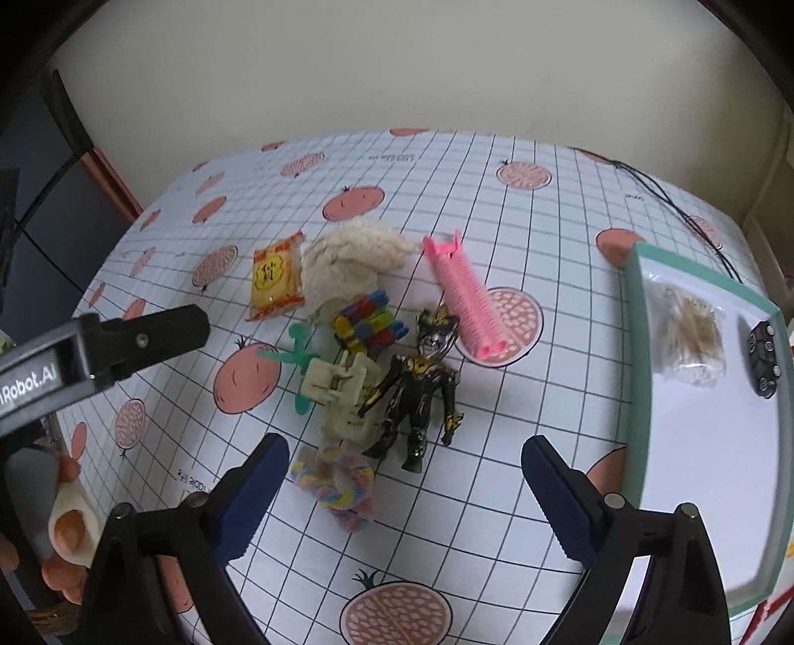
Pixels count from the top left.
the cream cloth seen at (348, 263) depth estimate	20.1 cm
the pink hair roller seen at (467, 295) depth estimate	19.0 cm
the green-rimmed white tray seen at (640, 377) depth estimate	14.8 cm
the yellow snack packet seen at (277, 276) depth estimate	22.6 cm
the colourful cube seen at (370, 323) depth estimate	18.0 cm
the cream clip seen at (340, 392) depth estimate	15.3 cm
